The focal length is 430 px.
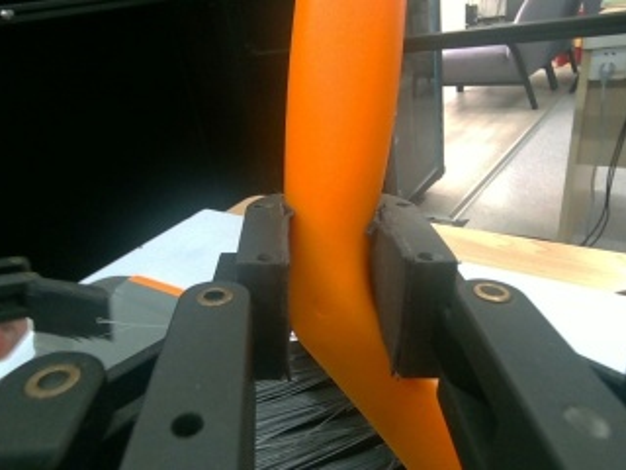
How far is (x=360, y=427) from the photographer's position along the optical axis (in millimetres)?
284

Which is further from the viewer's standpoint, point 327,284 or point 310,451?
point 310,451

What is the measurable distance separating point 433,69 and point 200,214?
60.58 inches

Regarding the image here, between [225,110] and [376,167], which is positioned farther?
[225,110]

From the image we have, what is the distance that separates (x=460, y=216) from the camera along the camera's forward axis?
1.882 metres

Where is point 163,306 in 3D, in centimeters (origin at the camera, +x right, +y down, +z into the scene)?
(-15.7, 7.5, 44.0)

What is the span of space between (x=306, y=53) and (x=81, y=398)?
7.1cm

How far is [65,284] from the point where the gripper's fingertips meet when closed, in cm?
14.0

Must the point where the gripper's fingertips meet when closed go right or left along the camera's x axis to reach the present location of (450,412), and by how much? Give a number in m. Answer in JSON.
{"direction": "right", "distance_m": 0.020}

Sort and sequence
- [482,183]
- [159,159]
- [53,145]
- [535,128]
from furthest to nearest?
[535,128] > [482,183] > [159,159] > [53,145]

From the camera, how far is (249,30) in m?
1.261

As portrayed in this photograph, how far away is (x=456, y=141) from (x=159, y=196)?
6.698ft

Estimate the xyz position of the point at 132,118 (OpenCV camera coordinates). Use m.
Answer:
(-0.509, -0.327, 1.172)

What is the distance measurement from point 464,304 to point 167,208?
1.353 meters

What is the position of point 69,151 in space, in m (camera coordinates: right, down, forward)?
(-0.612, -0.209, 1.039)

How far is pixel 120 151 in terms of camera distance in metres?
1.159

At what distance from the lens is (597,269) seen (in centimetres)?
42.1

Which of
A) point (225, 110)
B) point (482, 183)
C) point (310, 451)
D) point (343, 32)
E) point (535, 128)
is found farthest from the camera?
point (535, 128)

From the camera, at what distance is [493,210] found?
1.887 meters

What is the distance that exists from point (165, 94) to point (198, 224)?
0.802 meters

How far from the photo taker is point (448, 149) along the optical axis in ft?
8.613

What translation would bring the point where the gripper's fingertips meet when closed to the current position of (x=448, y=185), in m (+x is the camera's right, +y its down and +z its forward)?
(0.682, -0.260, 2.067)

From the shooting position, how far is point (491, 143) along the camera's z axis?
2.608 metres

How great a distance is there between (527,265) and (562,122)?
2772mm

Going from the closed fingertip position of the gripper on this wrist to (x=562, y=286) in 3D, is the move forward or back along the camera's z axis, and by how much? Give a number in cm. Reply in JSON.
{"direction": "forward", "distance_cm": 27.1}

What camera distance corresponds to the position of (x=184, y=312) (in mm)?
65

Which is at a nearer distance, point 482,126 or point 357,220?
point 357,220
